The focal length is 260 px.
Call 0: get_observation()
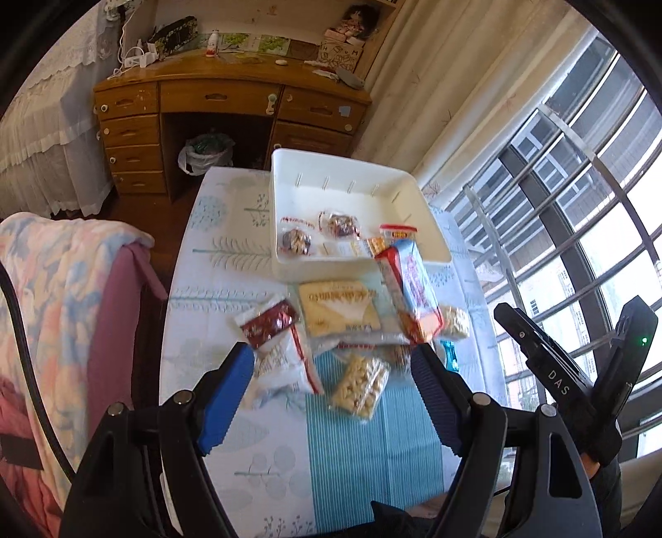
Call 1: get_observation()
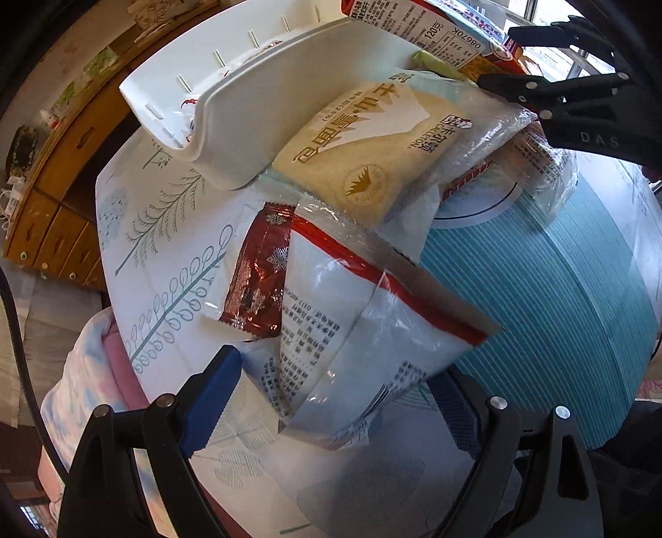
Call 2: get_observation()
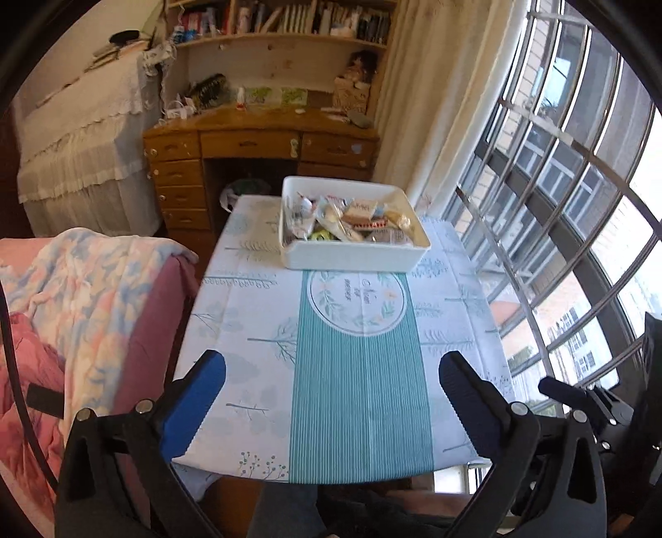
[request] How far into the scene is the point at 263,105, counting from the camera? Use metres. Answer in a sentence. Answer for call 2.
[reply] The distance from the camera to the point at 263,105 comes out to 1.182 m.
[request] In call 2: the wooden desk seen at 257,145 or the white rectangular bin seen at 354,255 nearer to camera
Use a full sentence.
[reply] Out of the wooden desk seen at 257,145 and the white rectangular bin seen at 354,255, closest to the camera is the white rectangular bin.
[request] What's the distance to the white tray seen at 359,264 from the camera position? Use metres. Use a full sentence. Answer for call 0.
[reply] The camera is separated from the white tray seen at 359,264 by 0.371 m.
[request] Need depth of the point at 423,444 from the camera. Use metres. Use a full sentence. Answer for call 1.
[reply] The point at 423,444 appears at a camera distance of 0.116 m.
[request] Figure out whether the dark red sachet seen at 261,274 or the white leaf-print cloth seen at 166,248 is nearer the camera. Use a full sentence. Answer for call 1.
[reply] Comparing the white leaf-print cloth seen at 166,248 with the dark red sachet seen at 261,274, the nearer to the camera is the dark red sachet.
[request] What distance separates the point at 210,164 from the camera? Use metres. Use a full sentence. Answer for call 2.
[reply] The image puts the point at 210,164 at a depth of 1.134 m.
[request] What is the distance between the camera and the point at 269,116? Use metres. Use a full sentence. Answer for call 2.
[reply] Relative to the camera, the point at 269,116 sits at a depth of 1.027 m.
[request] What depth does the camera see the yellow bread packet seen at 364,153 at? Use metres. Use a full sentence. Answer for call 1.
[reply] The yellow bread packet seen at 364,153 lies at roughly 0.114 m from the camera.
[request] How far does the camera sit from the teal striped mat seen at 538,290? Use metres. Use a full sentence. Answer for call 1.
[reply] Along the camera's viewing axis, the teal striped mat seen at 538,290 is 0.123 m out.
